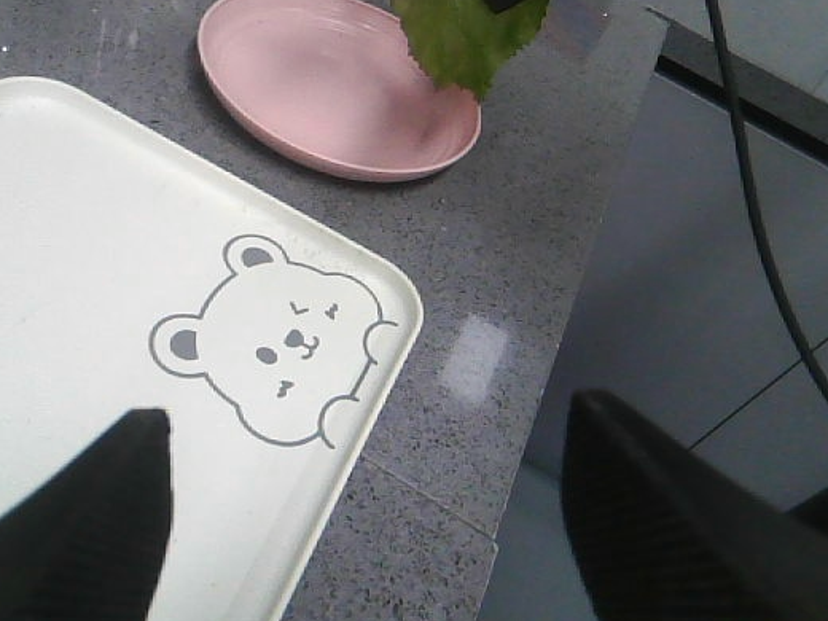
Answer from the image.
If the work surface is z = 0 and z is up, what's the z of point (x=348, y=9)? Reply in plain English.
Its height is 2.2cm.

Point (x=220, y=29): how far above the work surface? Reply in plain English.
It's 1.9cm up.

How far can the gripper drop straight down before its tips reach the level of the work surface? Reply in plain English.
The tips are 20.7cm up.

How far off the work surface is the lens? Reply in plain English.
It's 31.0cm up.

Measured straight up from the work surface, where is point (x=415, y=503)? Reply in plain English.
Its height is 0.0cm.

